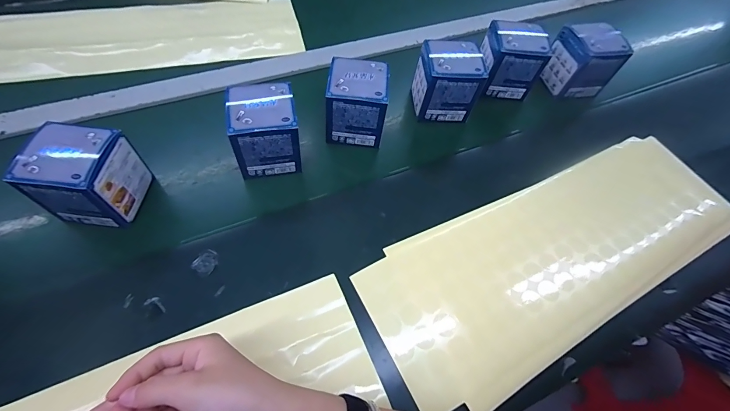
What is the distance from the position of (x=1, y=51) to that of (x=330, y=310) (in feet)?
2.162

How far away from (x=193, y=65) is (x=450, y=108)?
1.401 feet

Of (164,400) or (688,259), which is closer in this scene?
(164,400)

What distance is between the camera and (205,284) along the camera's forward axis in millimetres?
381

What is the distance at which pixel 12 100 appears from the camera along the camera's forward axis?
0.487 m

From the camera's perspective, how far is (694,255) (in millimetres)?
470

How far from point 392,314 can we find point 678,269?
0.389m

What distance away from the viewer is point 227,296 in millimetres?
377

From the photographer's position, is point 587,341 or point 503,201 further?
point 503,201

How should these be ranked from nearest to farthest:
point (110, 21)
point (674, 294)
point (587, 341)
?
point (587, 341) < point (674, 294) < point (110, 21)

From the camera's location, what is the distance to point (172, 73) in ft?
1.781

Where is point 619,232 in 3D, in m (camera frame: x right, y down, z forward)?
(0.341, 0.035, 0.465)

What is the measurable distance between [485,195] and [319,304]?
27.8 cm

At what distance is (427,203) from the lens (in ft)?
1.569

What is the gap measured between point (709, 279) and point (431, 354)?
1.386 ft

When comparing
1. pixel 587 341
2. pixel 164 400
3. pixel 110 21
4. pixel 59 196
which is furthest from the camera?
pixel 110 21

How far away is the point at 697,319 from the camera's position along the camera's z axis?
649 millimetres

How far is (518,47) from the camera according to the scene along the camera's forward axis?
1.710 ft

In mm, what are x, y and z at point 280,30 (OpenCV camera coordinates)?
(-157, -327, 622)

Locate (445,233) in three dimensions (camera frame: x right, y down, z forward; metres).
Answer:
(0.104, 0.036, 0.443)

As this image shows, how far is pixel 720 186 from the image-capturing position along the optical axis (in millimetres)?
564

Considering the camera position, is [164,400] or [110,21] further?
[110,21]

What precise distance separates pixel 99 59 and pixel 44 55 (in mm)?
71
